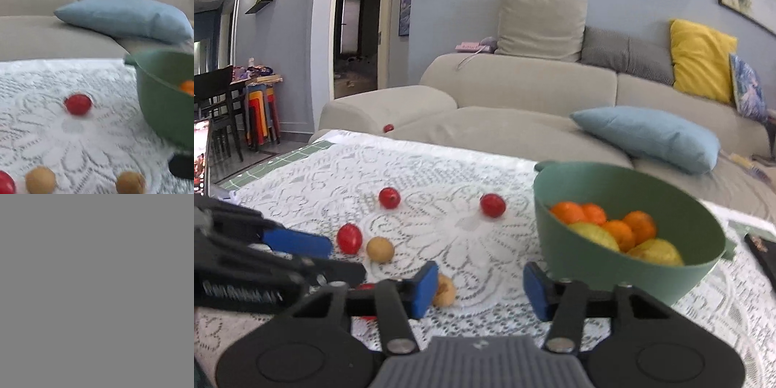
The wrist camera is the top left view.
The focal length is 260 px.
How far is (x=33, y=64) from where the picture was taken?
52.3cm

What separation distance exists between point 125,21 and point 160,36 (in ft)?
0.400

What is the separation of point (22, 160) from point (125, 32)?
0.662 meters

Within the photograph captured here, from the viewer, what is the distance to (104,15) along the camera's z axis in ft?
2.658

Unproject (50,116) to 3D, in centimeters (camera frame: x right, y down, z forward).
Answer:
(-6.1, 2.5, 33.9)

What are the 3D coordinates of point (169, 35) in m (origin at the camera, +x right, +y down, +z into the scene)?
(0.231, -0.201, 0.794)

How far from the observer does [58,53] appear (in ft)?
2.054

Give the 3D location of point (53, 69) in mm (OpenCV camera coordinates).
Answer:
(-85, -55, 503)

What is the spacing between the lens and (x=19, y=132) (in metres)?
0.297

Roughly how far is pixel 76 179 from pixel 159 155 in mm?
105

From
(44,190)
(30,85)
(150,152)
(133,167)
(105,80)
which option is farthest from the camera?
(105,80)

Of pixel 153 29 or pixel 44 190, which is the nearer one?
pixel 44 190

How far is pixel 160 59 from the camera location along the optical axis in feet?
1.310

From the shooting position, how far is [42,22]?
0.880 metres

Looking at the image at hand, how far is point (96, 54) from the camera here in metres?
0.661

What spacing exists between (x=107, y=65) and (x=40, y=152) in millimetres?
327

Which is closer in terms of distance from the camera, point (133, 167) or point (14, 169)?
point (14, 169)

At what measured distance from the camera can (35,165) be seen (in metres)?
0.249

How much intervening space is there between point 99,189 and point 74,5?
0.719m

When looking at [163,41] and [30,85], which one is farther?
[163,41]

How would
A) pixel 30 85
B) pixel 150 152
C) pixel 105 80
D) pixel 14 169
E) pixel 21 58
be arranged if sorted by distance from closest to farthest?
pixel 14 169 → pixel 150 152 → pixel 30 85 → pixel 105 80 → pixel 21 58

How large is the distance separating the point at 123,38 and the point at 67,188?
700 millimetres

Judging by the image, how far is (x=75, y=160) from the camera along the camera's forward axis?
0.263 m
